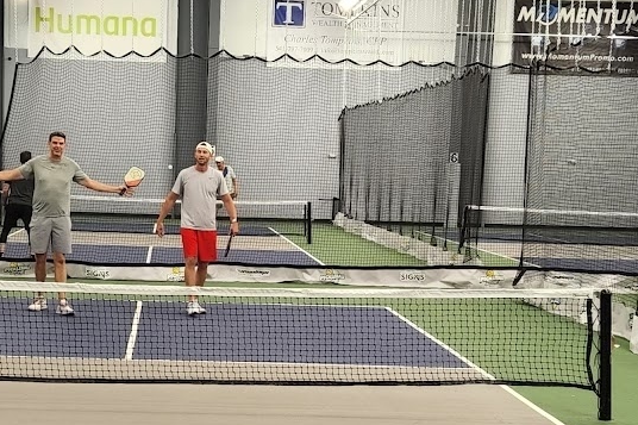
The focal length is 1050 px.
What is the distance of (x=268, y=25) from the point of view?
29.2m

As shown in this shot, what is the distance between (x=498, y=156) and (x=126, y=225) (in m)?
10.8

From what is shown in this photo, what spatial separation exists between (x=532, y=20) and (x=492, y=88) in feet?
6.64

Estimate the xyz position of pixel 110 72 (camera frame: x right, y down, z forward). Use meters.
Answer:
(-5.50, -3.69, 27.65)

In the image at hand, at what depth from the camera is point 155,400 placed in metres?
7.40

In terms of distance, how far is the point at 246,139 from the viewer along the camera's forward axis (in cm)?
2930

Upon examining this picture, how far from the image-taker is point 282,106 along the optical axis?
96.8 feet

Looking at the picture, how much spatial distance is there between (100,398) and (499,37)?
23.7 meters

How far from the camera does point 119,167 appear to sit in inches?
1109

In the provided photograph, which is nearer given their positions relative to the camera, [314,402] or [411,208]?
[314,402]

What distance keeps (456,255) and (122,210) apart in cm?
1342

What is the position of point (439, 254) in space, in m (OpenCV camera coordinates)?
(1.98, 0.71, 17.79)

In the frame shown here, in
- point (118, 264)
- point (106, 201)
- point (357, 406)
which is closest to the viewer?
point (357, 406)

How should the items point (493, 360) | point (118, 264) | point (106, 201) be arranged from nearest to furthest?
point (493, 360), point (118, 264), point (106, 201)

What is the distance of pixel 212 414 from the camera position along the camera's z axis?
23.2 feet

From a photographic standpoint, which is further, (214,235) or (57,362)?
(214,235)

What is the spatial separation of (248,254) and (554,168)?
13071 millimetres

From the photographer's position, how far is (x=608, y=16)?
2983 centimetres

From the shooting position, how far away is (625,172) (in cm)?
2878

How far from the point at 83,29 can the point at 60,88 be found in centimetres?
183

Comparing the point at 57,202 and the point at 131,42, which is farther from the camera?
the point at 131,42

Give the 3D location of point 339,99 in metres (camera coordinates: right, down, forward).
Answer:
(0.54, -3.12, 29.91)

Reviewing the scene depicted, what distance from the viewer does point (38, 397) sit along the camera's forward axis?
23.8ft
